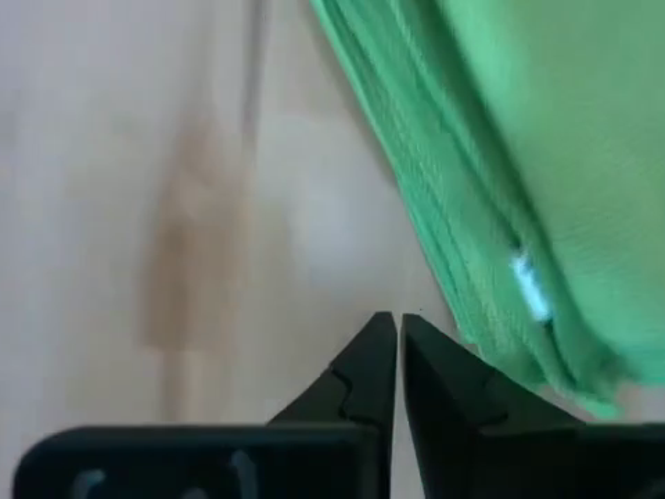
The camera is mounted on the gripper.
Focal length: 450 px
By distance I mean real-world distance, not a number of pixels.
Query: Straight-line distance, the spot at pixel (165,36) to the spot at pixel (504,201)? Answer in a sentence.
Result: The distance is about 3.6 inches.
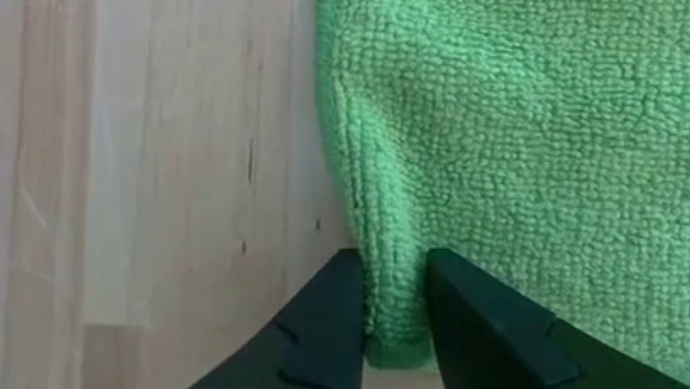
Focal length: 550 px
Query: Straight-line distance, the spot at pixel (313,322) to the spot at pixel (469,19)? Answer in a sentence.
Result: The distance is about 2.7 inches.
